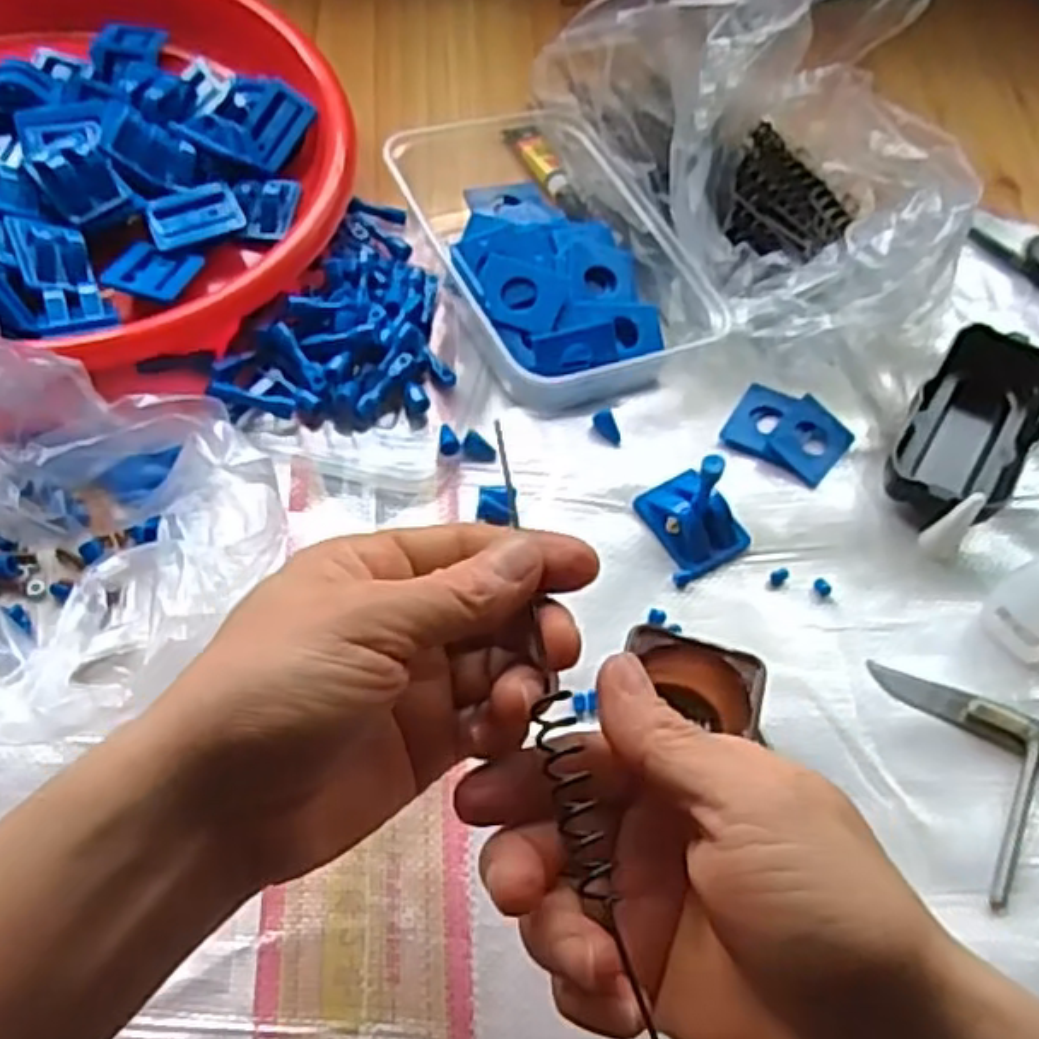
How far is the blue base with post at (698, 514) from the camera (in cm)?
42.3
